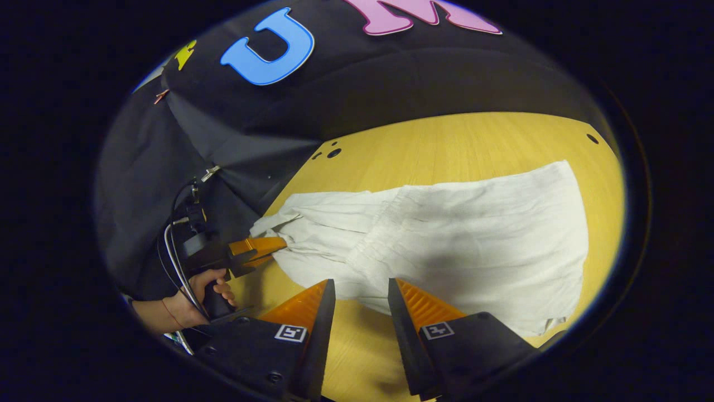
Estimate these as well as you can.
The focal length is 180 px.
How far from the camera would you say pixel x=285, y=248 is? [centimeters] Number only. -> 36.4
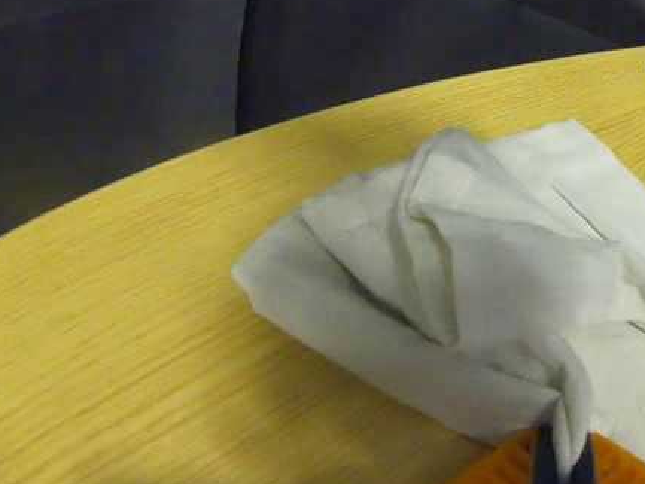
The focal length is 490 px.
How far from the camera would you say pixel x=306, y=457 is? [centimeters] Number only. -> 11.7
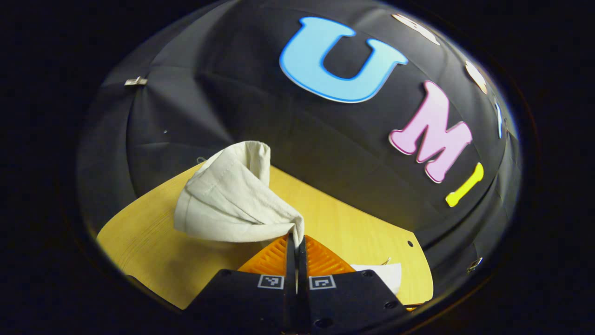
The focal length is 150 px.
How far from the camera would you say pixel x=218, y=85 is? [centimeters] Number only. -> 38.2
